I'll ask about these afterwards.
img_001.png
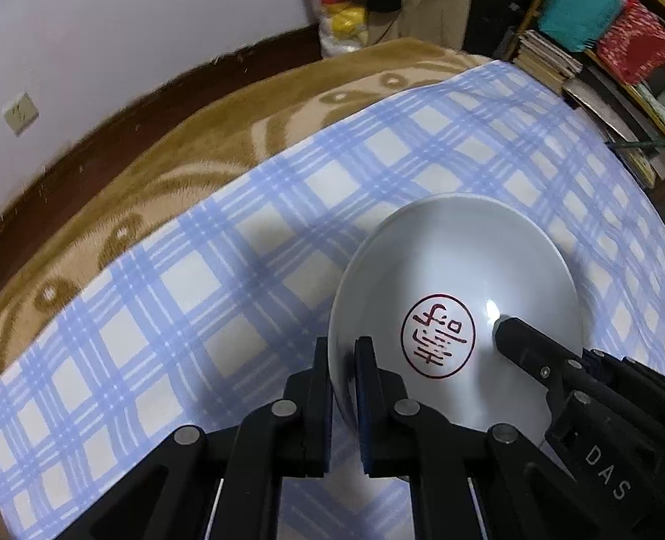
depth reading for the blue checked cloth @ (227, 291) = 6.7 inches.
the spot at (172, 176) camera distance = 8.3 inches.
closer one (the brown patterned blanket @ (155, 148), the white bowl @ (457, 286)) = The white bowl.
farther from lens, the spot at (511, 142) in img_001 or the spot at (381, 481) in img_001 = The spot at (511, 142) in img_001.
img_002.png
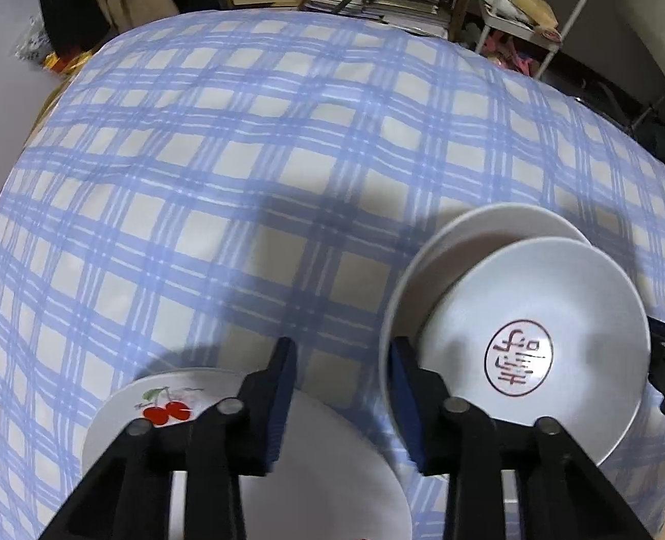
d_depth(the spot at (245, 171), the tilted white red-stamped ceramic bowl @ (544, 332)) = 2.5 inches.
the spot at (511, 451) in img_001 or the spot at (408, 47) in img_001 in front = The spot at (511, 451) in img_001.
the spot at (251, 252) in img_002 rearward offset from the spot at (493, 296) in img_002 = 2.0 inches.
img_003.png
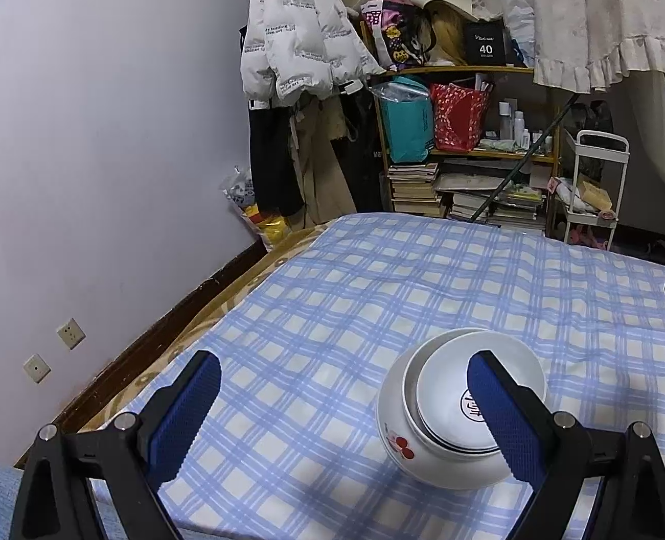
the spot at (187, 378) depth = 3.4 inches.
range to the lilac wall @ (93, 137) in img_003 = 30.7 inches.
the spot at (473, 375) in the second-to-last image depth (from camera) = 5.2 inches.
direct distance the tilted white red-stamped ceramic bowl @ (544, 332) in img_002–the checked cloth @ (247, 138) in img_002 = 8.5 inches.
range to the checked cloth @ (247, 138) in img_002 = 7.9 inches.
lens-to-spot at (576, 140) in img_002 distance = 8.3 inches.
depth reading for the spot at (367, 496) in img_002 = 5.1 inches.
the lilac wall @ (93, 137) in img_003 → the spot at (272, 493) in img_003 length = 45.1 inches.
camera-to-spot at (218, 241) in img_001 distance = 7.2 inches.
